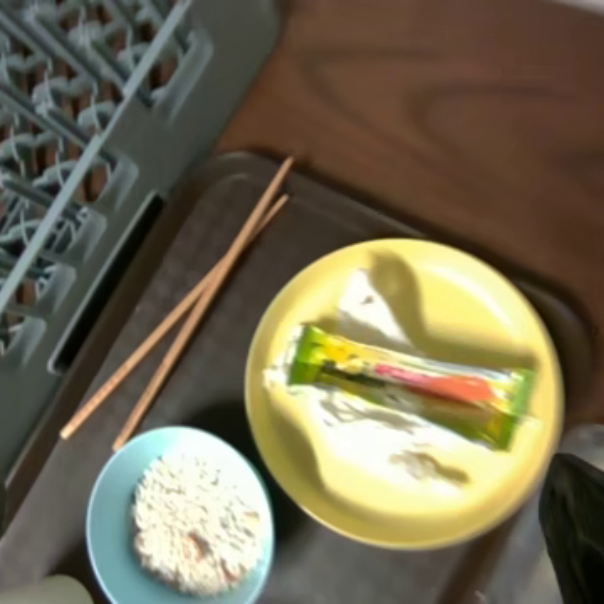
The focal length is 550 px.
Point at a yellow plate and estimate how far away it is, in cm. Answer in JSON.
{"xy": [468, 321], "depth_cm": 33.7}
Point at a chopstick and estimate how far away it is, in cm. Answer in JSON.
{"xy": [220, 274], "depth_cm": 37.5}
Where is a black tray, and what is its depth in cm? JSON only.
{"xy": [331, 569], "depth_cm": 33.9}
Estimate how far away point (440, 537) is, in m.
0.312
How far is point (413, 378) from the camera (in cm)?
33.4
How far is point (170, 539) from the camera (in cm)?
35.1
